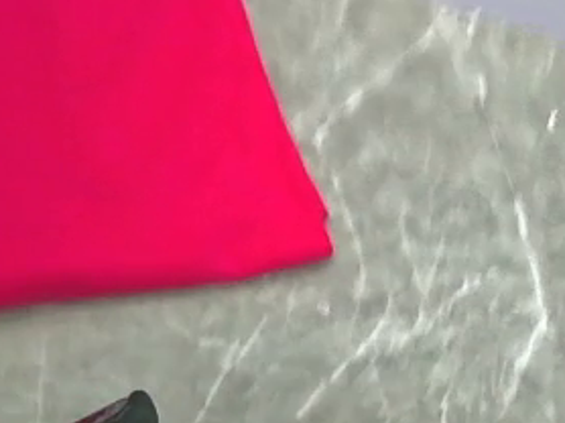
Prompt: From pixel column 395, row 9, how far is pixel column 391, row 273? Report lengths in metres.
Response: 0.221 m.

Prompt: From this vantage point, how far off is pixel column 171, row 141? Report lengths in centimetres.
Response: 45.7 cm.

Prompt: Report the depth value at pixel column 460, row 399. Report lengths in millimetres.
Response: 434 mm.

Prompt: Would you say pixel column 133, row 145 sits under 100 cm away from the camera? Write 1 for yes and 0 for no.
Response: 1

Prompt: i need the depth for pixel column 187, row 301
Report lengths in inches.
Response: 16.6 in.

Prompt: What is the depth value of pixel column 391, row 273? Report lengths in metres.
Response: 0.468 m.

